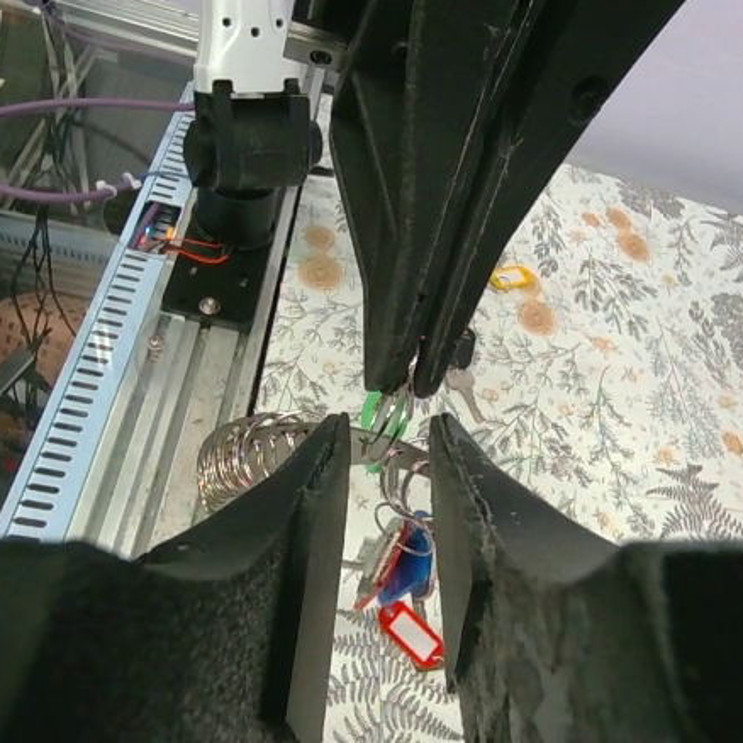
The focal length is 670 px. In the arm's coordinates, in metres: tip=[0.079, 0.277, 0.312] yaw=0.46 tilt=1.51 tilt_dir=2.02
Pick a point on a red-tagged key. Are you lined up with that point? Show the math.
Red-tagged key: pixel (409, 631)
Spot straight below the gripper: (256, 675)
Gap right in the image ≈ 0.093 m
Gap up in the image ≈ 0.031 m
Image right, in the arm's axes = (cos(yaw), sin(yaw)) = (cos(0.46), sin(0.46)) = (0.896, 0.444)
Image up, in the arm's axes = (-sin(yaw), cos(yaw)) = (-0.444, 0.896)
Move = gap right × image right + gap up × image up = 0.093 × (0.896, 0.444) + 0.031 × (-0.444, 0.896) = (0.070, 0.069) m
Target = tip + move = (0.079, 0.277) + (0.070, 0.069) = (0.149, 0.346) m
Distance to move = √(0.070² + 0.069²) = 0.098 m
Lined up (within 0.02 m)? 0.098 ≥ 0.02, so no
